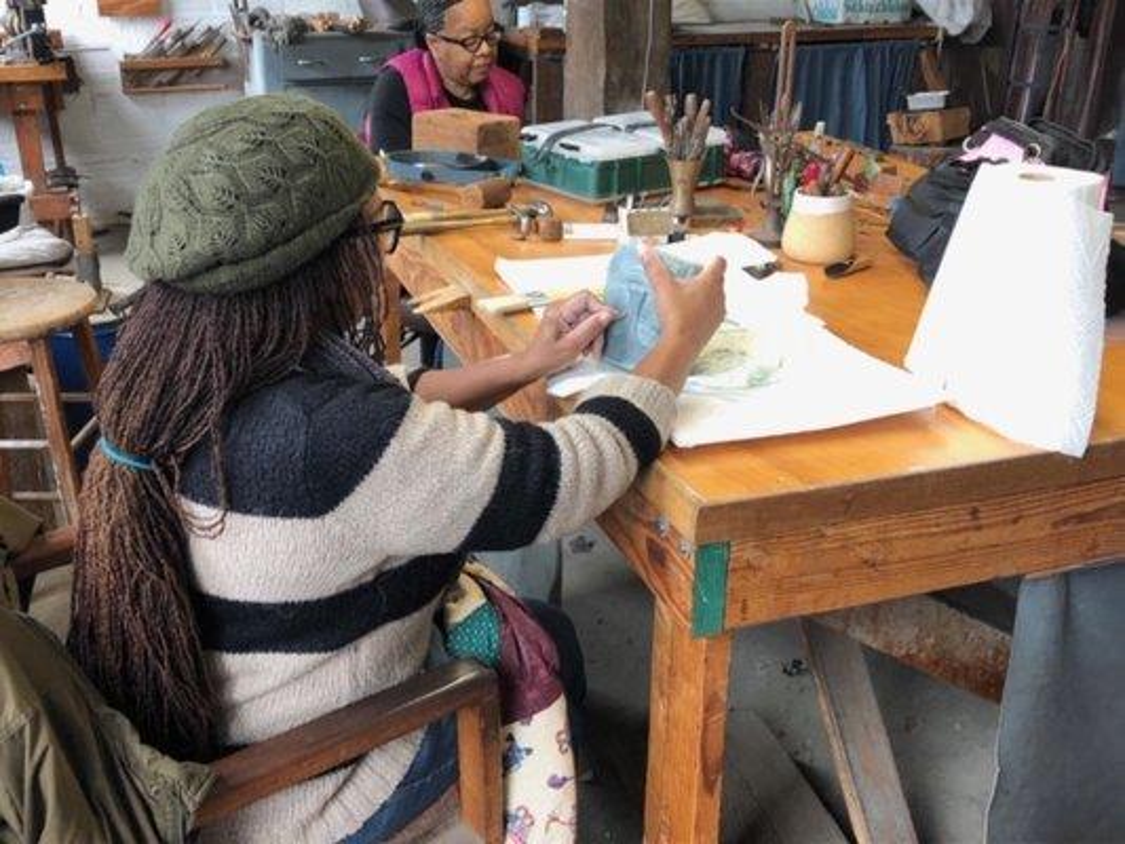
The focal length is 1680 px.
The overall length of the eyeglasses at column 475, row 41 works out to 15.3 centimeters.
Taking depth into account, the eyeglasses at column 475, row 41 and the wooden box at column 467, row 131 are 76.5 centimeters apart.
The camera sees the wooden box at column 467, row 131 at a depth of 283.9 centimeters.
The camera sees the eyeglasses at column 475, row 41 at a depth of 353.8 centimeters.
